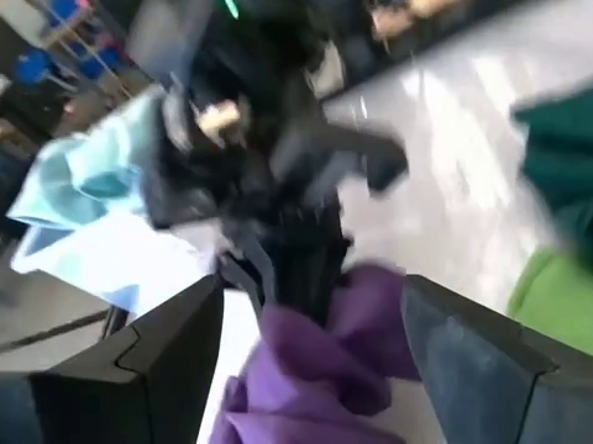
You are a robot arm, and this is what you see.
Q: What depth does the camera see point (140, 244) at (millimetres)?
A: 391 millimetres.
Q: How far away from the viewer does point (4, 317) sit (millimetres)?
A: 2753 millimetres.
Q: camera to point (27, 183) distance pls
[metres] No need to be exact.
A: 0.42 metres.
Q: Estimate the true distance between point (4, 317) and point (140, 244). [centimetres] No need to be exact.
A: 313 centimetres.
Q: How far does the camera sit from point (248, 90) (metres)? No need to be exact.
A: 0.24 metres.
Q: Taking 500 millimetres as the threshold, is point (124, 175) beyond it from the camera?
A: No.
